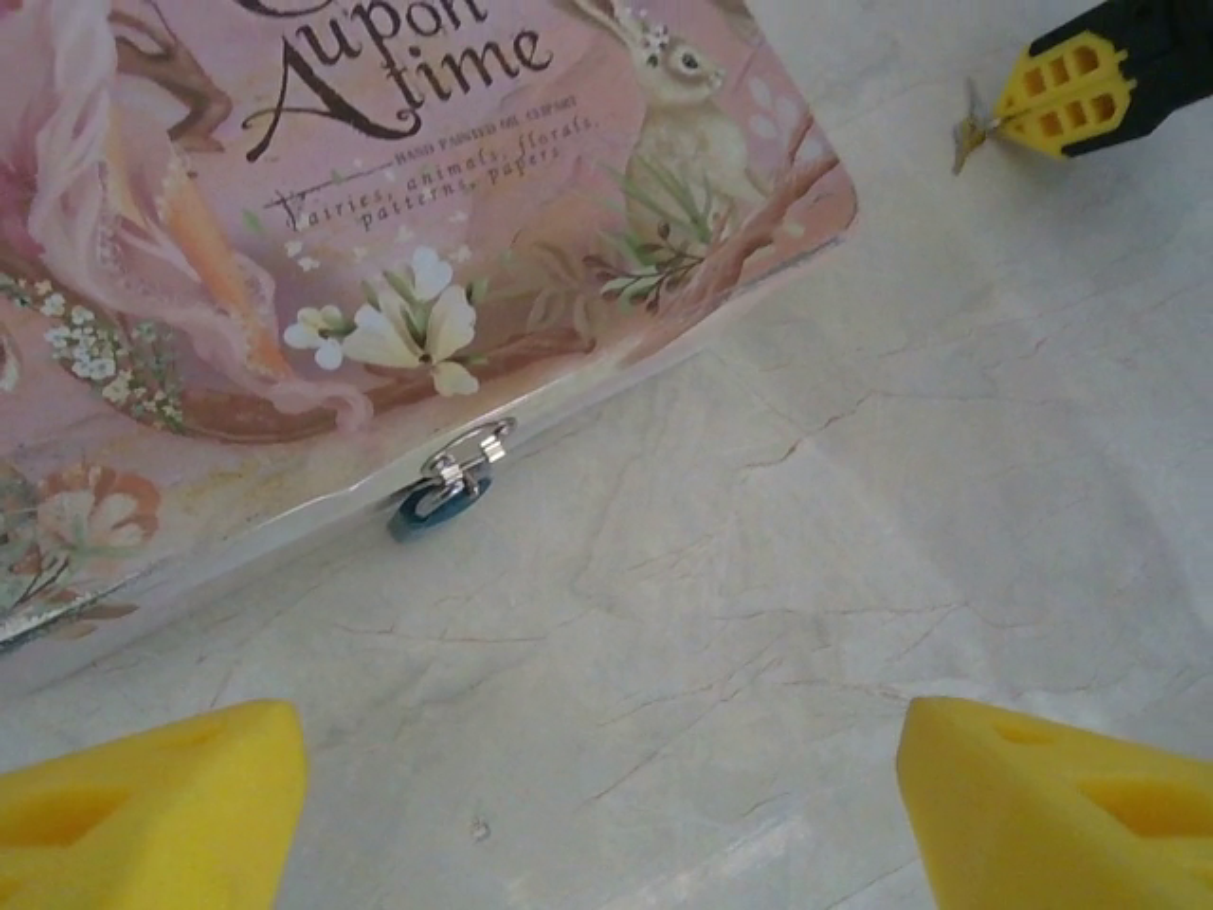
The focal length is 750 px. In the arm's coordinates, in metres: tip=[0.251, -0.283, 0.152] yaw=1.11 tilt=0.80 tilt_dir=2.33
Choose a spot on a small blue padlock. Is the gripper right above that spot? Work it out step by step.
Small blue padlock: at (440, 497)
Spot straight below the gripper: (447, 702)
Gap right in the image: about -0.012 m
Gap up in the image: about 0.047 m
Image right, in the arm's axes = (cos(yaw), sin(yaw)) = (cos(1.11), sin(1.11)) = (0.445, 0.896)
Image up, in the arm's axes = (-sin(yaw), cos(yaw)) = (-0.896, 0.445)
Move = gap right * image right + gap up * image up = -0.012 * (0.445, 0.896) + 0.047 * (-0.896, 0.445) = (-0.047, 0.010) m
Goal = tip + move = (0.251, -0.283) + (-0.047, 0.010) = (0.204, -0.273) m
Distance to move = sqrt((-0.047)^2 + 0.010^2) = 0.048 m
Lined up (within 0.02 m)? 0.048 >= 0.02, so no
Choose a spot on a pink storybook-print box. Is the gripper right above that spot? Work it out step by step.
Pink storybook-print box: at (380, 228)
Spot straight below the gripper: (447, 702)
Gap right in the image: about -0.031 m
Gap up in the image: about 0.095 m
Image right, in the arm's axes = (cos(yaw), sin(yaw)) = (cos(1.11), sin(1.11)) = (0.445, 0.896)
Image up, in the arm's axes = (-sin(yaw), cos(yaw)) = (-0.896, 0.445)
Move = gap right * image right + gap up * image up = -0.031 * (0.445, 0.896) + 0.095 * (-0.896, 0.445) = (-0.099, 0.014) m
Goal = tip + move = (0.251, -0.283) + (-0.099, 0.014) = (0.152, -0.269) m
Distance to move = sqrt((-0.099)^2 + 0.014^2) = 0.100 m
Lined up (within 0.02 m)? 0.100 >= 0.02, so no
